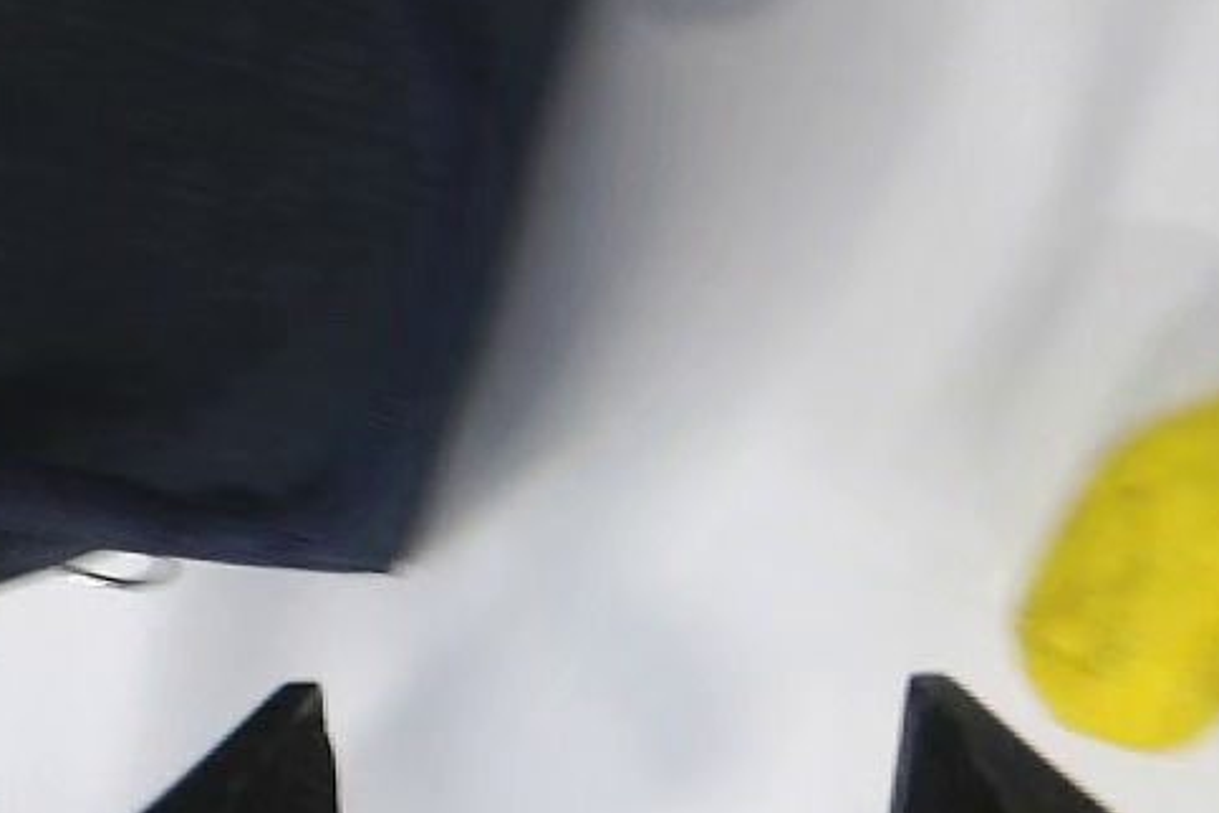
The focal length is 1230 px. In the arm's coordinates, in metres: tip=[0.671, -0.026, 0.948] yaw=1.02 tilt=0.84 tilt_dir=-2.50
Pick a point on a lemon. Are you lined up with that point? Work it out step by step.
Lemon: at (1195, 564)
Where the gripper would land if it went straight down: (1154, 568)
Offset right in the image: about 0.007 m
Offset up in the image: about 0.002 m
Image right, in the arm's axes = (cos(yaw), sin(yaw)) = (cos(1.02), sin(1.02)) = (0.523, 0.852)
Image up, in the arm's axes = (-sin(yaw), cos(yaw)) = (-0.852, 0.523)
Move = offset right * image right + offset up * image up = 0.007 * (0.523, 0.852) + 0.002 * (-0.852, 0.523) = (0.002, 0.007) m
Target = tip + move = (0.671, -0.026) + (0.002, 0.007) = (0.673, -0.019) m
Length of the move = sqrt(0.002^2 + 0.007^2) = 0.007 m
Lined up (within 0.02 m)? 0.007 < 0.02, so yes
